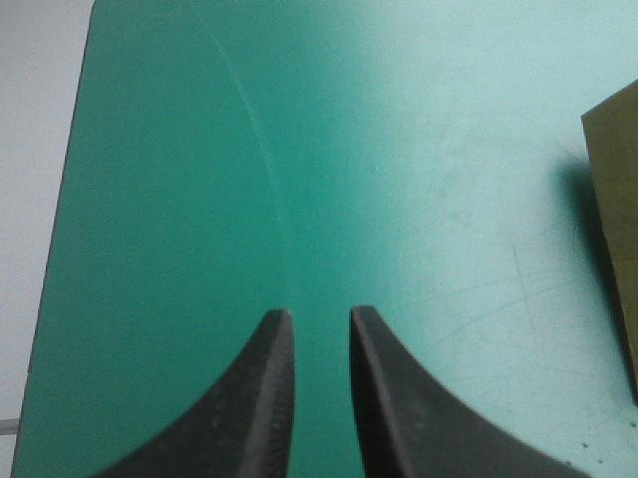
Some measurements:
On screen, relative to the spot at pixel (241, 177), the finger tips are lower.
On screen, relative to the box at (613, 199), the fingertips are lower.
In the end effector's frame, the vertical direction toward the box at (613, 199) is down.
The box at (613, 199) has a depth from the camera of 0.296m.
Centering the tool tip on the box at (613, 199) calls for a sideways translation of 0.177m to the right.
